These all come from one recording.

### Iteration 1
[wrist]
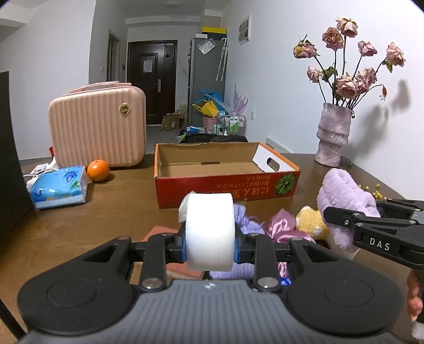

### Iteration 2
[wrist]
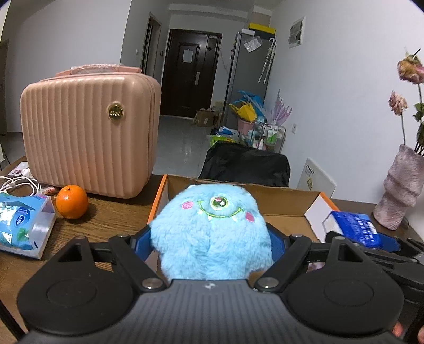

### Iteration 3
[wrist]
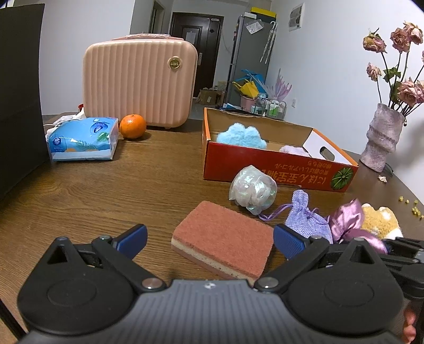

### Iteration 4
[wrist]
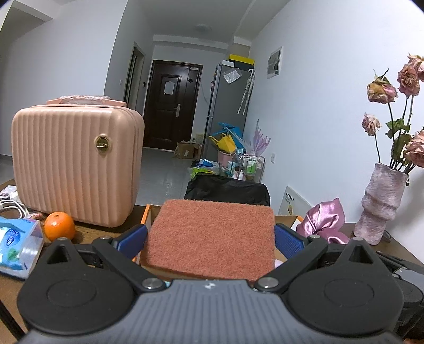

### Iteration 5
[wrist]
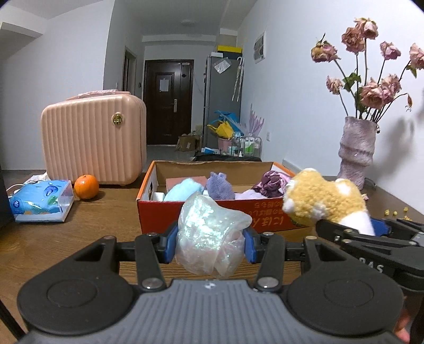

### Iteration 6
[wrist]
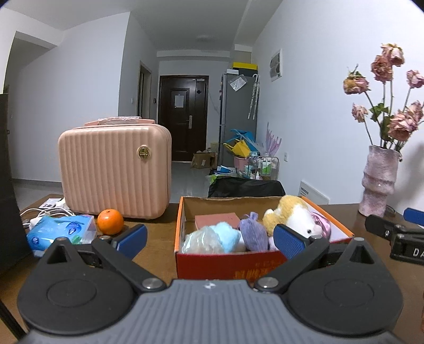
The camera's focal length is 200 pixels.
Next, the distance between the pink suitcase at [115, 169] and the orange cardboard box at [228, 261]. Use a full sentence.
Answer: distance from the pink suitcase at [115, 169] to the orange cardboard box at [228, 261] is roughly 32.2 cm
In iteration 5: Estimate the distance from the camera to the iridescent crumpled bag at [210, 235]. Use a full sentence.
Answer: From the lens, the iridescent crumpled bag at [210, 235] is about 11.9 cm away.
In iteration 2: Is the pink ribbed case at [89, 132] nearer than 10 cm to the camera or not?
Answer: nope
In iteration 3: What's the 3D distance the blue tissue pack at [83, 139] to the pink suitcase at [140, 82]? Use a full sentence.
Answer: A string stretched from the blue tissue pack at [83, 139] to the pink suitcase at [140, 82] would measure 20.5 cm.
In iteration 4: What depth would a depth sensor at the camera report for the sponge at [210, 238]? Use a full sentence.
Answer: Measured from the camera, the sponge at [210, 238] is 13.7 cm away.
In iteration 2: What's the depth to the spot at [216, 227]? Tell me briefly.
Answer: The depth of the spot at [216, 227] is 11.8 cm.
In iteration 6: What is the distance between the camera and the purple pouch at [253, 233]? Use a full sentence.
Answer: The purple pouch at [253, 233] has a depth from the camera of 31.9 cm.
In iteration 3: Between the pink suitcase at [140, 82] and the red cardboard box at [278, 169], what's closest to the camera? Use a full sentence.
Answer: From the camera's viewpoint, the closer of the pink suitcase at [140, 82] and the red cardboard box at [278, 169] is the red cardboard box.
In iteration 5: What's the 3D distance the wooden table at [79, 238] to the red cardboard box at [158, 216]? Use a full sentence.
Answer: Taking depth into account, the wooden table at [79, 238] and the red cardboard box at [158, 216] are 15.2 cm apart.
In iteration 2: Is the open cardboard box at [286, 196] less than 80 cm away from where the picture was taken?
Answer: yep
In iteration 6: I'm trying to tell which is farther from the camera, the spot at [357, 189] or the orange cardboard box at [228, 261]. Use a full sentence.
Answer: From the camera's viewpoint, the farther of the spot at [357, 189] and the orange cardboard box at [228, 261] is the spot at [357, 189].
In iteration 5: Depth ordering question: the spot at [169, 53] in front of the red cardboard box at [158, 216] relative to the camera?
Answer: nope
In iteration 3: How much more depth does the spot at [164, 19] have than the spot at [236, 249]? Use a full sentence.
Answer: Along the optical axis, the spot at [164, 19] is offset behind the spot at [236, 249] by 289.6 cm.
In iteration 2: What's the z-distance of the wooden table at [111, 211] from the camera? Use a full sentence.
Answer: Judging by eye, the wooden table at [111, 211] is 32.7 cm from the camera.
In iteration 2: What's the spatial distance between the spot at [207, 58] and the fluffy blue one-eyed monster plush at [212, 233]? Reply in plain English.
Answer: Straight-line distance, the spot at [207, 58] to the fluffy blue one-eyed monster plush at [212, 233]: 454.7 cm.
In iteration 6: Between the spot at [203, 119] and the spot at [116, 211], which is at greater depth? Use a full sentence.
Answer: Of the two, the spot at [203, 119] and the spot at [116, 211], the farther is the spot at [203, 119].
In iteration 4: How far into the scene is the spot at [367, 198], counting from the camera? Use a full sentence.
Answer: The estimated depth of the spot at [367, 198] from the camera is 44.9 cm.
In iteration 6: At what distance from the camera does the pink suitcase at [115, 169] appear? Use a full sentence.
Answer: The pink suitcase at [115, 169] lies at roughly 42.1 cm from the camera.
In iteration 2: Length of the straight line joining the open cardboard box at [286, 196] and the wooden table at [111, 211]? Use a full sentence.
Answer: distance from the open cardboard box at [286, 196] to the wooden table at [111, 211] is roughly 33.7 cm
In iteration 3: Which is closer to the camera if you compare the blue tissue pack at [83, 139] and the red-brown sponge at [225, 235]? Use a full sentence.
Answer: Looking at the blue tissue pack at [83, 139] and the red-brown sponge at [225, 235], the camera sits closer to the red-brown sponge.
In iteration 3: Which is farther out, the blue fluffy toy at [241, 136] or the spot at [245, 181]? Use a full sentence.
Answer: Between the blue fluffy toy at [241, 136] and the spot at [245, 181], the greater distance from the camera belongs to the blue fluffy toy at [241, 136].
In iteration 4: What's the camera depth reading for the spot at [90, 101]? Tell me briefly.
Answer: The depth at the spot at [90, 101] is 32.9 cm.
